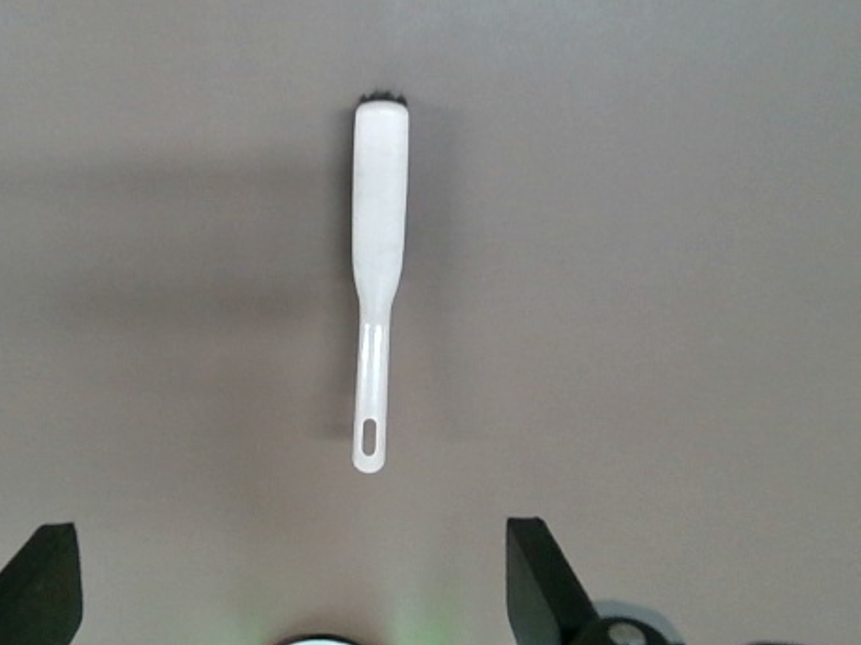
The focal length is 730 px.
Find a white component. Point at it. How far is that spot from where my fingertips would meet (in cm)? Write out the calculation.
Where the fingertips would meet: pixel (294, 531), depth ≈ 16.4 cm
White component: pixel (380, 120), depth ≈ 51.4 cm
Forward = object depth − fingertip depth = 51.4 − 16.4 = 35.0 cm
Right of the fingertips ≈ 3.9 cm
Down from the fingertips ≈ -16.5 cm
Distance = √(forward² + right² + down²) = √(35.0² + 3.9² + (-16.5)²) = 38.9 cm
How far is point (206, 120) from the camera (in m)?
0.567
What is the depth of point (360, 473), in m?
0.650
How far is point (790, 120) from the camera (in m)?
0.538
